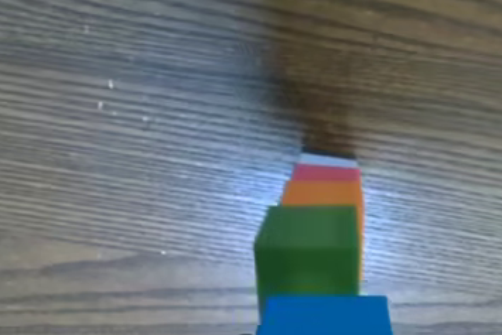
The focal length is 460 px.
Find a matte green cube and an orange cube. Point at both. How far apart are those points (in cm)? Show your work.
Matte green cube: pixel (310, 252), depth ≈ 11.4 cm
Orange cube: pixel (325, 191), depth ≈ 15.1 cm
Difference in the image plane ≈ 1.8 cm
Depth difference = 15.1 - 11.4 = 3.7 cm
Distance = √(difference in the image plane² + depth difference²) = √(1.8² + 3.7²) = 4.1 cm
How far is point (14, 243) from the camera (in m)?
0.230
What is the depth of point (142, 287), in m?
0.237
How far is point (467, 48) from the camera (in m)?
0.191
